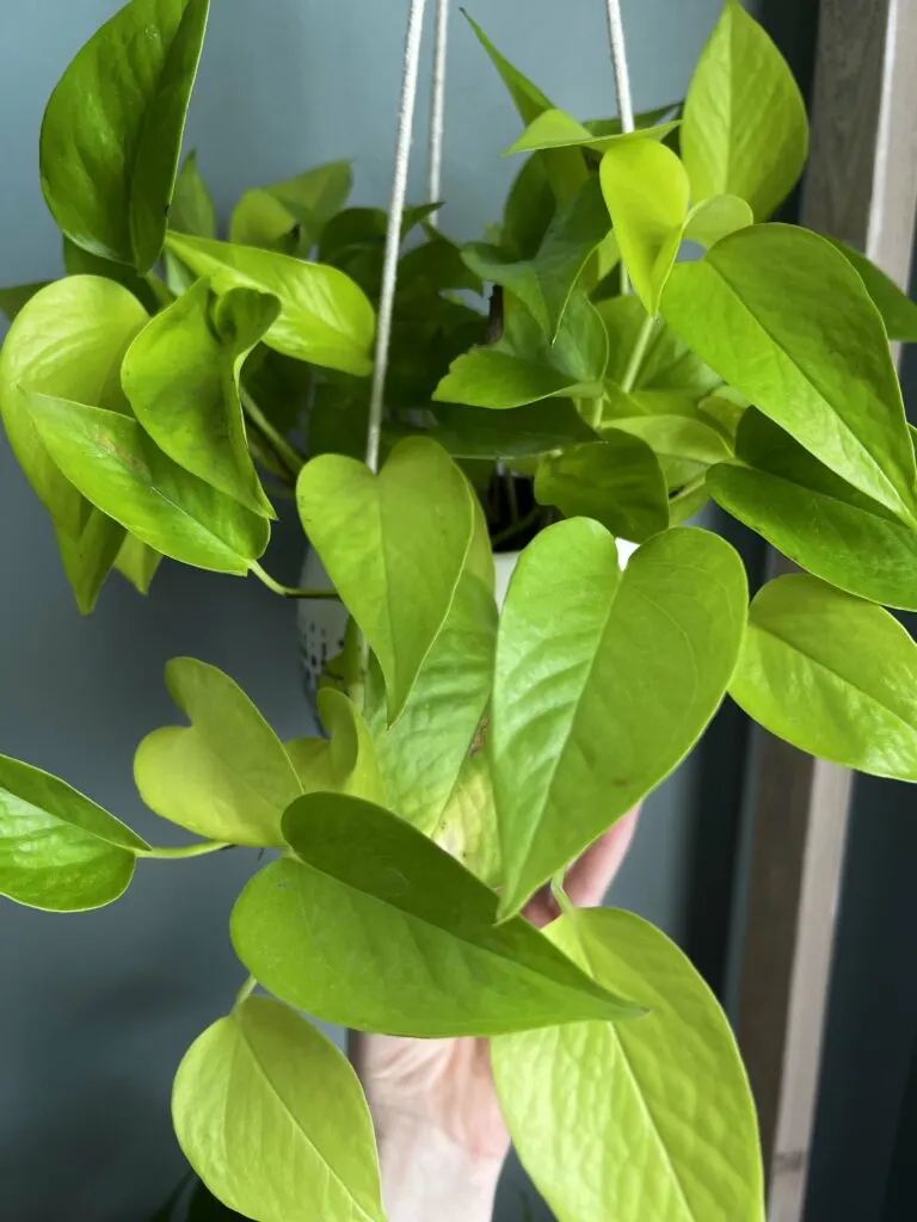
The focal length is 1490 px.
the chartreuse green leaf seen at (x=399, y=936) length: 9.9 cm.
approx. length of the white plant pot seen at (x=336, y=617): 12.1 cm.
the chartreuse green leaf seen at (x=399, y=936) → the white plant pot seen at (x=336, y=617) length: 17.0 cm.
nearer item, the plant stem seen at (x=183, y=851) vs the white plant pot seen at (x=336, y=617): The plant stem.
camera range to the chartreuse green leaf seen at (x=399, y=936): 36.5 cm.
